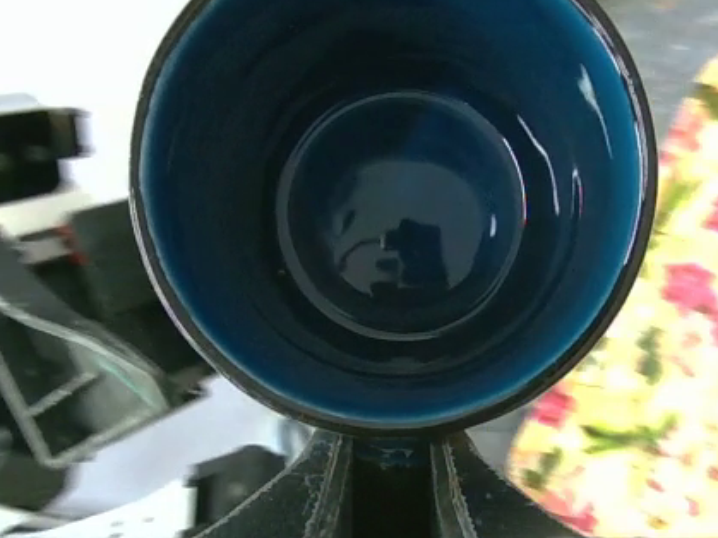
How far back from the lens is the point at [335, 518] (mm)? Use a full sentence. Along the camera's viewing axis, the point at [335, 518] is 83 mm out.
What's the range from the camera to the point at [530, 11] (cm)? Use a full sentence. The point at [530, 11] sits 11 cm from the camera.
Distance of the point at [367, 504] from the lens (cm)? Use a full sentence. The estimated depth of the point at [367, 504] from the camera is 12 cm.
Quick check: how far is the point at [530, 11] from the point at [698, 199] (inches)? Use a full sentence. A straight line from the point at [530, 11] to the point at [698, 199] would be 12 in long.
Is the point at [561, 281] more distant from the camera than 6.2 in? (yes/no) No
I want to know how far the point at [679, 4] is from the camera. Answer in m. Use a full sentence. The point at [679, 4] sits 0.46 m from the camera.
